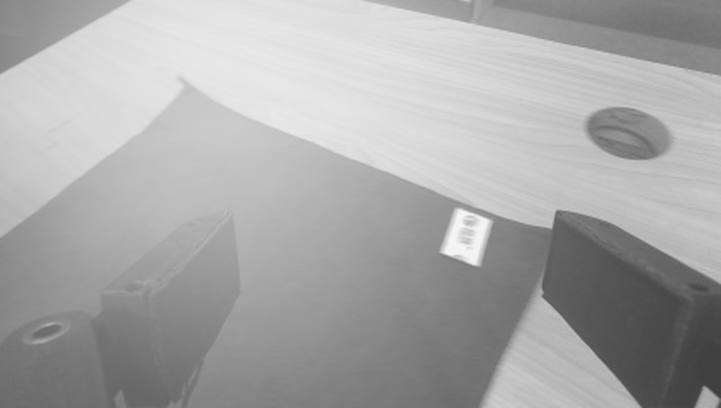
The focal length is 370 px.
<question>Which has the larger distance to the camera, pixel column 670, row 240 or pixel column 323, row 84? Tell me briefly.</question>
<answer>Pixel column 323, row 84 is farther.</answer>
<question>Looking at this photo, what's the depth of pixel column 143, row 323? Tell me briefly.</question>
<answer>Depth: 0.059m.</answer>
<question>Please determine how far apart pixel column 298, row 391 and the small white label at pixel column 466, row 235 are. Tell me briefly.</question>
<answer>About 0.120m apart.</answer>
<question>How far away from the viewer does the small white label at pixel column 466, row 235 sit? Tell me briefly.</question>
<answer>About 0.210m.</answer>
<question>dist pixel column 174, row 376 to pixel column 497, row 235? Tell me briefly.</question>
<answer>Roughly 0.181m in a straight line.</answer>
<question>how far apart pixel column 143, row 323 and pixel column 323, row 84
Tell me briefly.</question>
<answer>approx 0.279m</answer>
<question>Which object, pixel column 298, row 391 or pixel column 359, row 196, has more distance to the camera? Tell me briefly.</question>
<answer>Pixel column 359, row 196 lies farther out.</answer>
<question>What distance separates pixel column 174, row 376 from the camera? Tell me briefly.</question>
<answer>It's about 0.065m away.</answer>
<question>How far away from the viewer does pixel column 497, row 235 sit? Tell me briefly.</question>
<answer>Depth: 0.208m.</answer>
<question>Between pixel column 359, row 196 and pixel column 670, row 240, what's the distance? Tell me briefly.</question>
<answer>About 0.173m.</answer>
